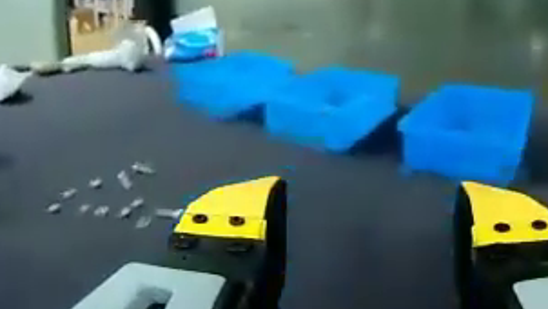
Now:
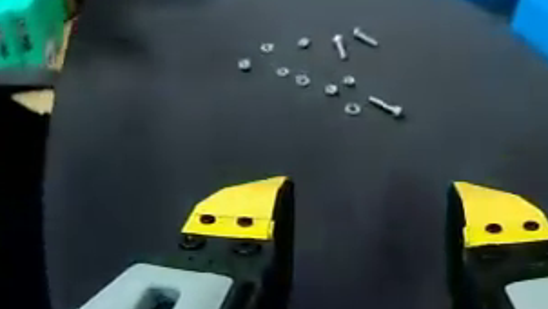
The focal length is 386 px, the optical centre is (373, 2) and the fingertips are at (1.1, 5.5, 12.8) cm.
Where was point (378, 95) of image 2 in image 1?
[163, 208]
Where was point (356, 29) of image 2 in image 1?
[135, 164]
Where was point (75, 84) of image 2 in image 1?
out of view
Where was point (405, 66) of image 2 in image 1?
[184, 181]
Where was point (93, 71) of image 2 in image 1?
out of view
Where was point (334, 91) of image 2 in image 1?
[127, 213]
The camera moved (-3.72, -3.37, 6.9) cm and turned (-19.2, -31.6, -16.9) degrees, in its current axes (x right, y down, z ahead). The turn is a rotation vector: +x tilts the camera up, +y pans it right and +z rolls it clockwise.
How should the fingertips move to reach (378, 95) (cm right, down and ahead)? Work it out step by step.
In image 1: (163, 208)
Lens distortion: too large to triangulate
Estimated depth: about 27.2 cm
Right of the camera: about 0.4 cm
Down from the camera: about 6.7 cm
From the fingertips = (right, down, depth) - fingertips = (0.4, 6.7, 27.2) - (1.1, 5.5, 12.8) = (-0.7, 1.2, 14.4) cm
Is that point where the fingertips would close? no
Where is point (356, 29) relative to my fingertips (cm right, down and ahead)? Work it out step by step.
In image 1: (135, 164)
Lens distortion: too large to triangulate
Estimated depth: about 33.9 cm
Right of the camera = (x - centre x) * depth / focal length = (356 - 373) * 33.9 / 386 = -1.5 cm
Down from the camera = (y - centre y) * depth / focal length = (29 - 2) * 33.9 / 386 = 2.4 cm
From the fingertips = (right, down, depth) - fingertips = (-1.5, 2.4, 33.9) - (1.1, 5.5, 12.8) = (-2.6, -3.1, 21.1) cm
Is that point where the fingertips would close? no
